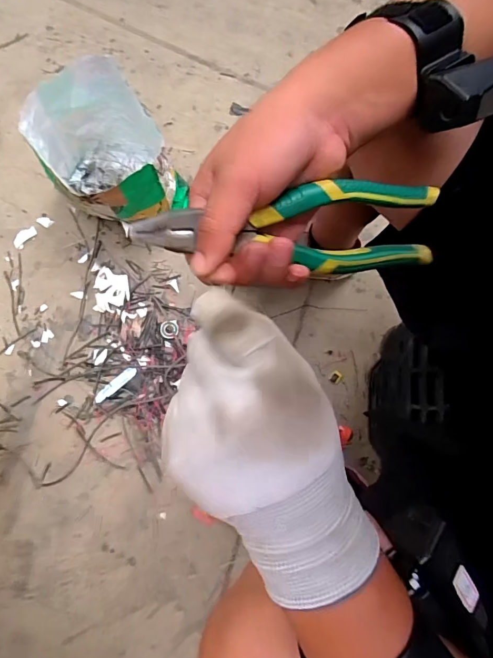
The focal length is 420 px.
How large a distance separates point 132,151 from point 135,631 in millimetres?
863

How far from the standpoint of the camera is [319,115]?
238mm

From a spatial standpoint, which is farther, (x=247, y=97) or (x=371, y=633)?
(x=247, y=97)

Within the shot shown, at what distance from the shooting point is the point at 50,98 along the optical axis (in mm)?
636

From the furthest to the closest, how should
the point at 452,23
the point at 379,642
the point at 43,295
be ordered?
the point at 43,295, the point at 452,23, the point at 379,642

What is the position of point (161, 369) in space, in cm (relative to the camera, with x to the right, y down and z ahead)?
(-16.2, 7.0, 78.5)

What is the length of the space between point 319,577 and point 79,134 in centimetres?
83.7

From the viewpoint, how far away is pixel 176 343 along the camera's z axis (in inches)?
31.40

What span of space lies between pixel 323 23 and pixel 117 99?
22.01 inches

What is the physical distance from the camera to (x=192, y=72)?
2.971 ft

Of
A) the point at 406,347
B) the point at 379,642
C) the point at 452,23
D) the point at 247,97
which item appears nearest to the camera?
the point at 379,642

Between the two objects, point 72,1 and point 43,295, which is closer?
point 43,295

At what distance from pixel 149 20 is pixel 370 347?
90.7 cm

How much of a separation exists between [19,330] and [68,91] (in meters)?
0.453

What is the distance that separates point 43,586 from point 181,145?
0.870 meters

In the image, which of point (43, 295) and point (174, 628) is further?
point (43, 295)

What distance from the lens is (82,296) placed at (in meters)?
0.808

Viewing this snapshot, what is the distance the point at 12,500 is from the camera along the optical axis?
741 mm

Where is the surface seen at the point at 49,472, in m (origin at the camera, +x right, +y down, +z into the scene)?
(-0.358, 0.254, 0.755)

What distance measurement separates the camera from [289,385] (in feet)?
0.617

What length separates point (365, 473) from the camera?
76.1 centimetres

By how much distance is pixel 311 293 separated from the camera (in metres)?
0.833

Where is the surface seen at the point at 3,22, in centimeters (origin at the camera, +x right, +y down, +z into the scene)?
(-58.7, -74.1, 89.6)
